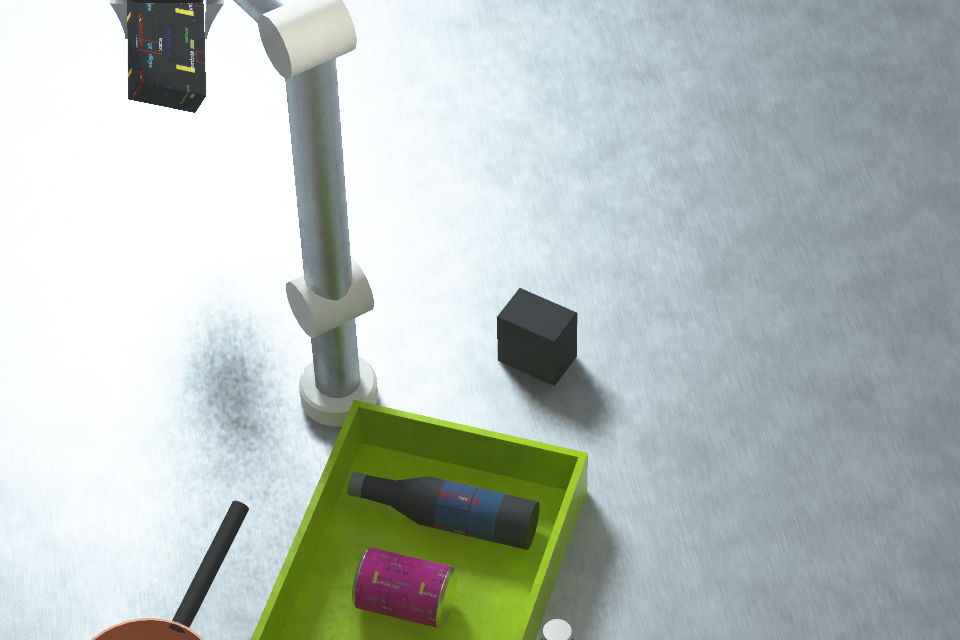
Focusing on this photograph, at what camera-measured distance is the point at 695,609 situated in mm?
3254

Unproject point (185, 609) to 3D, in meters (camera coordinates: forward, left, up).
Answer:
(3.150, 0.339, -0.334)

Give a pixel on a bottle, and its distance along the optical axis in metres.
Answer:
(454, 507), 3.288 metres

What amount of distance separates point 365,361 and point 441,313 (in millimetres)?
148

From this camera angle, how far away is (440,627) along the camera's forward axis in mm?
3225

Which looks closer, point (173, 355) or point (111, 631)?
point (111, 631)

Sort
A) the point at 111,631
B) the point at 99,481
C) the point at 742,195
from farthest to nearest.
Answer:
the point at 742,195, the point at 99,481, the point at 111,631

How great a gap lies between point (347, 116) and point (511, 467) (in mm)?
676

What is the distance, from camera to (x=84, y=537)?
10.963 ft

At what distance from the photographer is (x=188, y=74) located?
3.44 m

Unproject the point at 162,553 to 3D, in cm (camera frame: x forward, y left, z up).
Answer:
(332.4, 38.6, -28.4)

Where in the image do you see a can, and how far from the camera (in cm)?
(404, 587), 319.7 cm

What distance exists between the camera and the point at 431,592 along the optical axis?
125.61 inches

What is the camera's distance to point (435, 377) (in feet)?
11.47

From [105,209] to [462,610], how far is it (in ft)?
2.70

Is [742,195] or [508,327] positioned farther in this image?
[742,195]

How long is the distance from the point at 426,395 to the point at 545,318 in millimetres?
183

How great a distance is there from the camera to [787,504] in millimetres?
3353

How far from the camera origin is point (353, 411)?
336.6 cm
